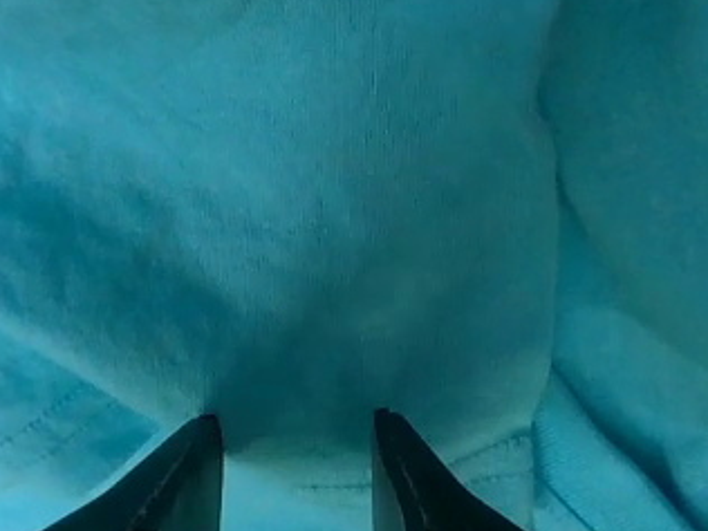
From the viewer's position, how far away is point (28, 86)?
141 mm

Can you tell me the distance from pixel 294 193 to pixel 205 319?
3.3 cm

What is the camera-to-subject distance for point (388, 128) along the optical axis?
0.132 m

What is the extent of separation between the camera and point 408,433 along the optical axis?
0.421 feet

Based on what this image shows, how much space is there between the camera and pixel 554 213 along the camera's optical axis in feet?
0.468

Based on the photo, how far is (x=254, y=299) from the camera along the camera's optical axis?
0.507 ft

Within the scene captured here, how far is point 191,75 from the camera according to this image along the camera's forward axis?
135 millimetres

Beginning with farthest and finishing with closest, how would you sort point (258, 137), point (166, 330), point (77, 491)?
point (77, 491)
point (166, 330)
point (258, 137)

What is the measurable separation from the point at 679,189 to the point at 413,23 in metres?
0.045

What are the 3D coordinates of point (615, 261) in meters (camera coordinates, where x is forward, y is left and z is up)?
(0.140, -0.041, 0.001)

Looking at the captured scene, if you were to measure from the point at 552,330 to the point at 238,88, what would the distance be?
0.067 m

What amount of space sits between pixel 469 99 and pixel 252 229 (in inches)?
1.63

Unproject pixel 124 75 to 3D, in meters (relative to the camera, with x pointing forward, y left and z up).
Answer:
(0.137, 0.035, 0.029)

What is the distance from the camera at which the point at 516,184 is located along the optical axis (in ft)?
0.457

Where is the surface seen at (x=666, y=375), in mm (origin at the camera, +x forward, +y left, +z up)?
(150, -53, -19)

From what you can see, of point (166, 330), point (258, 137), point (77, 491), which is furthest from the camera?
point (77, 491)

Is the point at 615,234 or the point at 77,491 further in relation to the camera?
the point at 77,491

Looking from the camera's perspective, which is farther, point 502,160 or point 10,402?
point 10,402

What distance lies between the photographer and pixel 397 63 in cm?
12.6

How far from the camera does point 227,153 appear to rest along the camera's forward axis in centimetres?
13.9

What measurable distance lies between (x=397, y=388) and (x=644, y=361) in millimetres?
44
